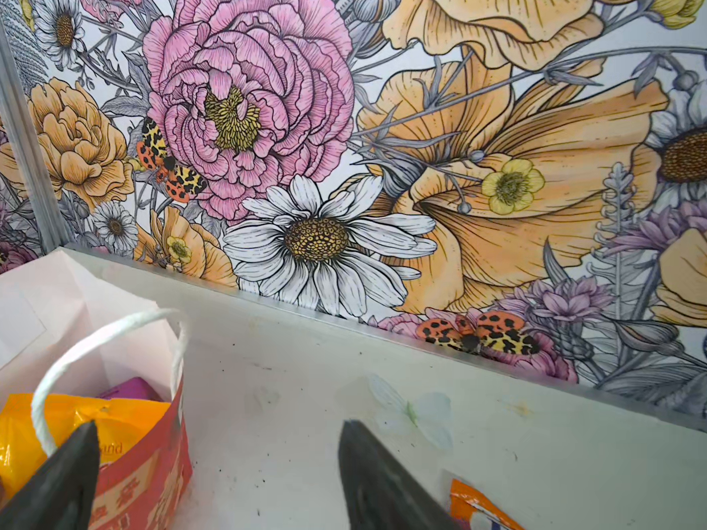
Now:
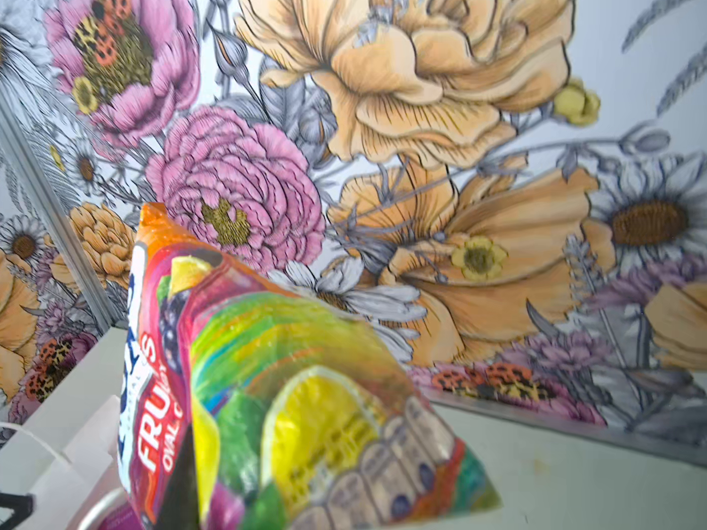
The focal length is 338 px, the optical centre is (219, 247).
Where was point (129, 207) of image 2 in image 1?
[112, 91]
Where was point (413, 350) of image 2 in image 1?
[407, 293]
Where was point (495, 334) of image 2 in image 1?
[501, 277]
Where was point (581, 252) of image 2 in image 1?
[621, 185]
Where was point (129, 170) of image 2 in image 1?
[122, 37]
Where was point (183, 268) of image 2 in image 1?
moved
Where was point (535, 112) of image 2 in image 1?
[631, 5]
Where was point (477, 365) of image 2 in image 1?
[470, 313]
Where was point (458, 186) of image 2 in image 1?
[517, 94]
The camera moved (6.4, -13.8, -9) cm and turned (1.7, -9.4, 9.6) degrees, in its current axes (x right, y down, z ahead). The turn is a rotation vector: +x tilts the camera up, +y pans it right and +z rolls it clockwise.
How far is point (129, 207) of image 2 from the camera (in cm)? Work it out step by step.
In image 1: (112, 91)
Lens distortion: small, but non-square pixels can throw off triangulation
Depth ≈ 73.2 cm
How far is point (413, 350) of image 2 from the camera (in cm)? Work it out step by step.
In image 1: (407, 293)
Lens distortion: small, but non-square pixels can throw off triangulation
Depth ≈ 57.0 cm
